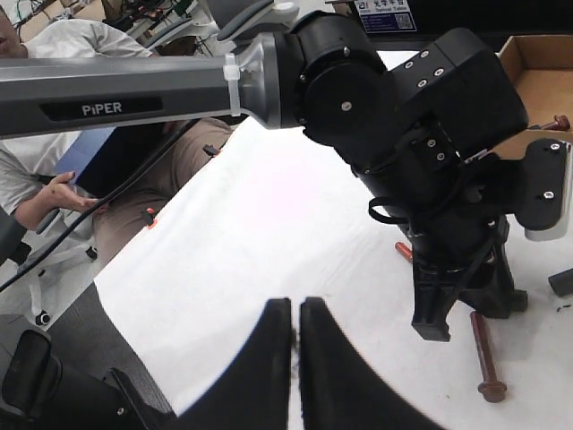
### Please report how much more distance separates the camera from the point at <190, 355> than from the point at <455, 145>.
The depth offset of the point at <190, 355> relative to the point at <455, 145> is 0.269 m.

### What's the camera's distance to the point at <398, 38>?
The distance from the camera to the point at <398, 38> comes out to 0.812 m.

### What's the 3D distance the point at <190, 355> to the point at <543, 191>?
The actual distance between the point at <190, 355> and the point at <543, 191> is close to 0.422 m.

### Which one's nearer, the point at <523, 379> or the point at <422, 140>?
Of the point at <422, 140> and the point at <523, 379>, the one nearer the lens is the point at <422, 140>.

